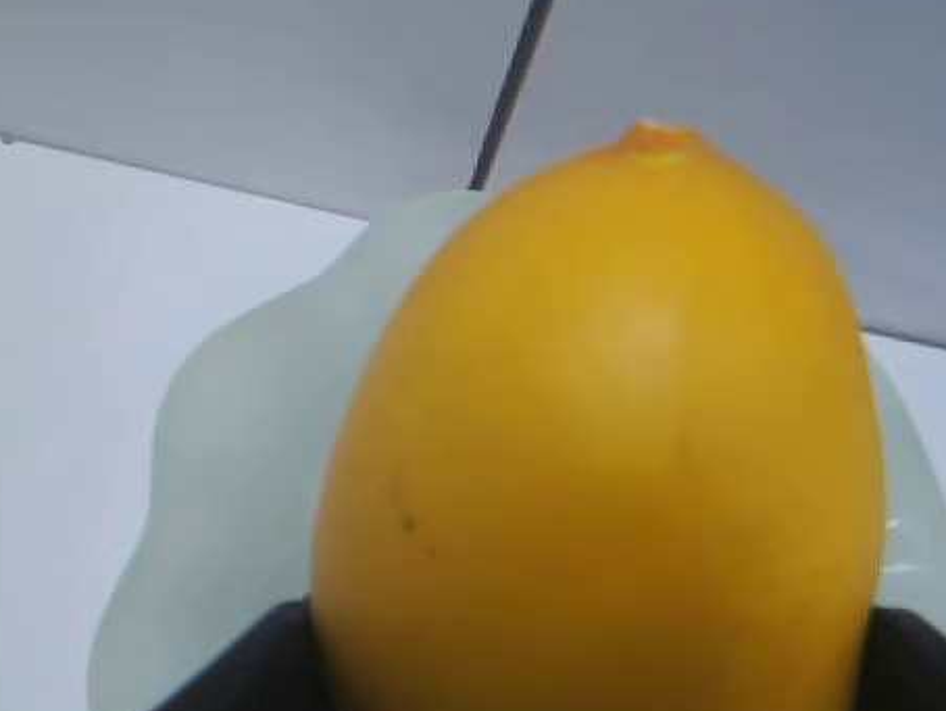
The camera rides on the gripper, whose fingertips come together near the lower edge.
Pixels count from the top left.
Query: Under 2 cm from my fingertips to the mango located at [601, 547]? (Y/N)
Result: N
